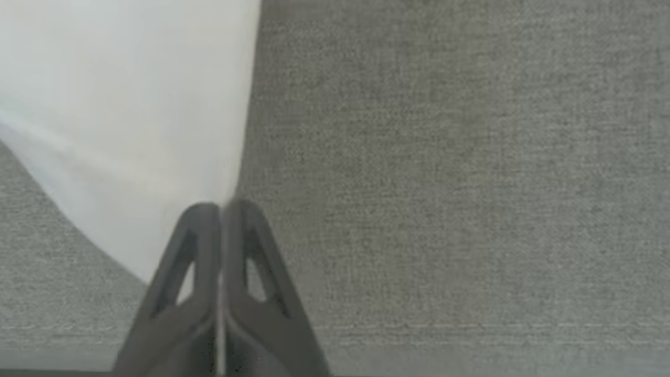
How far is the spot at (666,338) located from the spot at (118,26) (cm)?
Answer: Approx. 15.3 cm.
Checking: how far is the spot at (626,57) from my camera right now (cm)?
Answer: Approx. 15.1 cm.
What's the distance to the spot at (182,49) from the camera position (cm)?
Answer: Approx. 14.7 cm.
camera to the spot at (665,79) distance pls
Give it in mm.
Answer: Approx. 152 mm.
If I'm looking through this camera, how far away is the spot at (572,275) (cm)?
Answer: Approx. 15.9 cm.
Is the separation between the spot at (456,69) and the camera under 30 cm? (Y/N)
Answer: Y.
